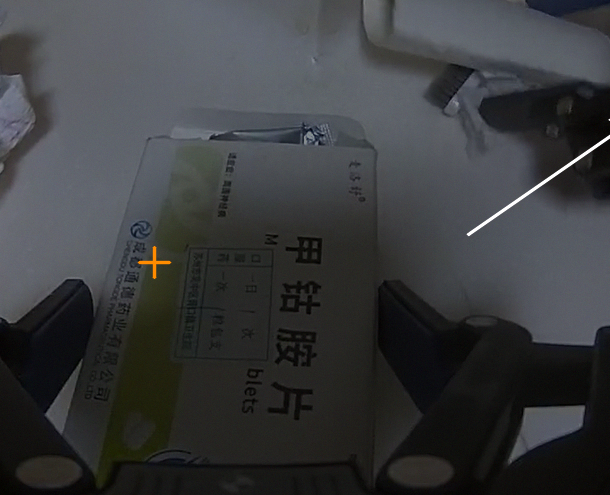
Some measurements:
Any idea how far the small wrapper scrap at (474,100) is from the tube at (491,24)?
Approximately 3.2 cm.

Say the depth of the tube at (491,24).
Roughly 23.5 cm.

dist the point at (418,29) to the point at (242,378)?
15.4 cm or so.

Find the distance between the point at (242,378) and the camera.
The camera is 14.4 cm from the point at (242,378).

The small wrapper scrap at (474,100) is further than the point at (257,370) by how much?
Depth difference is 10.4 cm.

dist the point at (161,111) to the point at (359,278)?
approx 13.0 cm

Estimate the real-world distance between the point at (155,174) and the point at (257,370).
They're about 6.6 cm apart.

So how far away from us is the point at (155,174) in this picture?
About 17.6 cm.

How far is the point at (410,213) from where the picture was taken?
Maybe 22.7 cm.

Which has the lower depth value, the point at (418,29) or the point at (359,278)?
The point at (359,278) sits closer.

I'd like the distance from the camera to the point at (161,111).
Its depth is about 24.8 cm.

